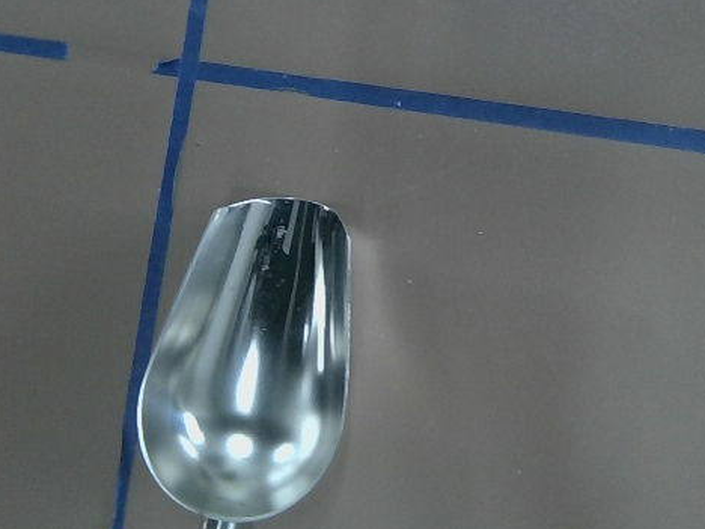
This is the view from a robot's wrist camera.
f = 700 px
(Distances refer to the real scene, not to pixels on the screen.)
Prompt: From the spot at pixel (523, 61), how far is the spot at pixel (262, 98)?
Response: 13.2 centimeters.

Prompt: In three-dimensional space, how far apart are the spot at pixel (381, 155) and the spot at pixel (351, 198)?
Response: 2.6 centimeters.

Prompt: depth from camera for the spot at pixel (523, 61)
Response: 32.3 centimeters.

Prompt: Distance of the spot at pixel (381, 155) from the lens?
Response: 34.3 centimeters.

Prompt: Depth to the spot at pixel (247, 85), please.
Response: 35.9 centimeters.

